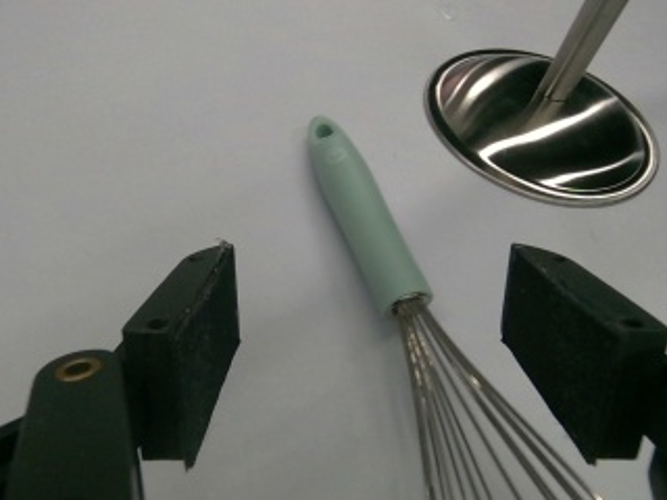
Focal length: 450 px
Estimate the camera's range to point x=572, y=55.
25.4 centimetres

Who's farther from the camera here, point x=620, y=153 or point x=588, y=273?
point x=620, y=153

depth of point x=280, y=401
17.4 centimetres

